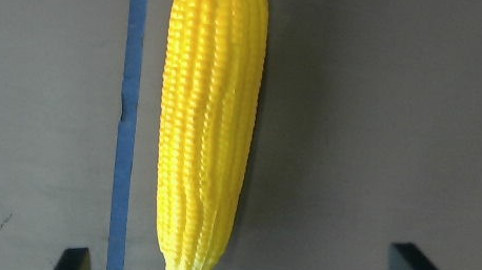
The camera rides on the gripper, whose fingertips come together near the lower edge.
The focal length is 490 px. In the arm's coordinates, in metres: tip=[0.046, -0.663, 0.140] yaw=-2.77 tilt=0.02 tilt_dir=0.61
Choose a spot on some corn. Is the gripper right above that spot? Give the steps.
Corn: at (211, 133)
Going straight down, the gripper lands at: (225, 175)
Offset right in the picture ≈ -0.007 m
Offset up in the picture ≈ 0.022 m
Picture right, in the arm's axes = (cos(yaw), sin(yaw)) = (cos(-2.77), sin(-2.77)) = (-0.932, -0.363)
Picture up, in the arm's axes = (-sin(yaw), cos(yaw)) = (0.363, -0.932)
Move = offset right × picture right + offset up × picture up = -0.007 × (-0.932, -0.363) + 0.022 × (0.363, -0.932) = (0.015, -0.018) m
Goal = tip + move = (0.046, -0.663) + (0.015, -0.018) = (0.061, -0.681) m
Length of the move = √(0.015² + (-0.018)²) = 0.023 m
Lined up (within 0.02 m)? 0.023 ≥ 0.02, so no
